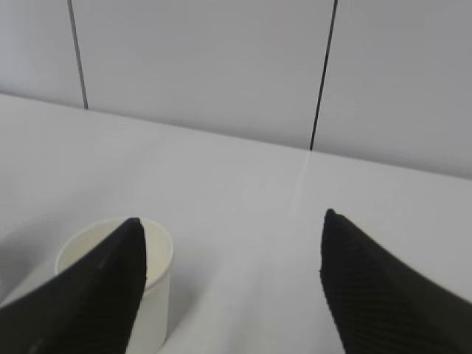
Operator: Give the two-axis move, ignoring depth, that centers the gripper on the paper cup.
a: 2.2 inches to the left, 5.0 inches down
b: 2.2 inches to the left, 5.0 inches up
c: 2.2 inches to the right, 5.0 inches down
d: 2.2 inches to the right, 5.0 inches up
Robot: a: 2.2 inches to the left, 5.0 inches down
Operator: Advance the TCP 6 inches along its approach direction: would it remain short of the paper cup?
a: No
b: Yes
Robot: a: No
